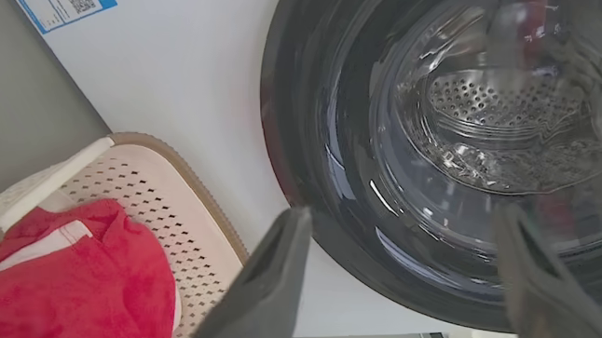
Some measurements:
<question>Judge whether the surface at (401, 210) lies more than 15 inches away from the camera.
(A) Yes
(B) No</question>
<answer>A</answer>
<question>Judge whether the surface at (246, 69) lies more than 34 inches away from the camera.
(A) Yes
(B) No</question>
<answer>B</answer>
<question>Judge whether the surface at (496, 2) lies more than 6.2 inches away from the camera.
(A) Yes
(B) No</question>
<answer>A</answer>
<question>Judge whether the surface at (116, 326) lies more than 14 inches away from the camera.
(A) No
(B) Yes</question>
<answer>B</answer>
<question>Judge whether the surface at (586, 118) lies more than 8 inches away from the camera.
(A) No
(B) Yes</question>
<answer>B</answer>
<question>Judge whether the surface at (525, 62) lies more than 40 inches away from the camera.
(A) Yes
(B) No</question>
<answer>B</answer>
